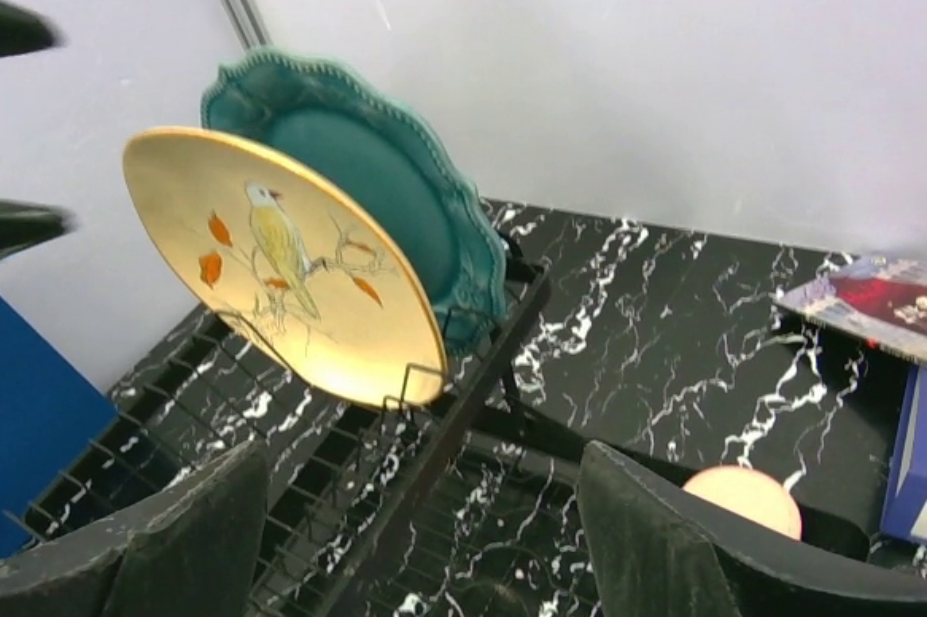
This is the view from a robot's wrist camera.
1. Would you need to add to the teal plate near <310, 108>'s x-coordinate to reach the centre's x?
(A) yes (B) no
A
2. If this photo were rotated 180 degrees, which side would the cream-orange plate near <279, 252> be on, left or right?
(A) right (B) left
A
